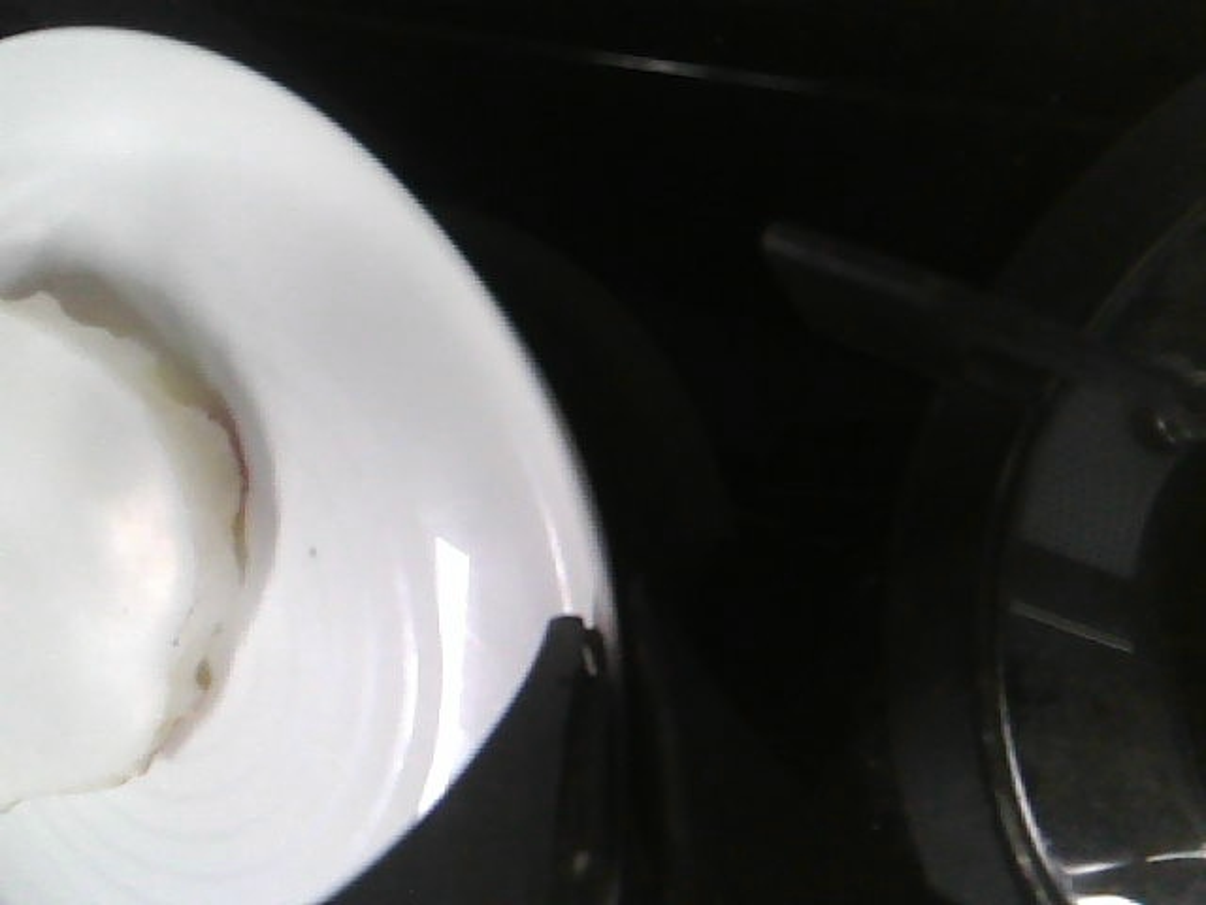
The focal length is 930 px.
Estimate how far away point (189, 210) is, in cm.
13.8
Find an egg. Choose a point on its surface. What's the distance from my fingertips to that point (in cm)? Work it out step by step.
Where the fingertips would meet: pixel (620, 685), depth ≈ 11.7 cm
Egg: pixel (119, 457), depth ≈ 14.3 cm
Forward = object depth - fingertip depth = 14.3 - 11.7 = 2.6 cm
Right of the fingertips ≈ -7.6 cm
Down from the fingertips ≈ -2.8 cm
Straight-line distance = √(forward² + right² + down²) = √(2.6² + (-7.6)² + (-2.8)²) = 8.5 cm
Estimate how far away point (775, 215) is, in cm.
14.6
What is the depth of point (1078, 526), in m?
0.122
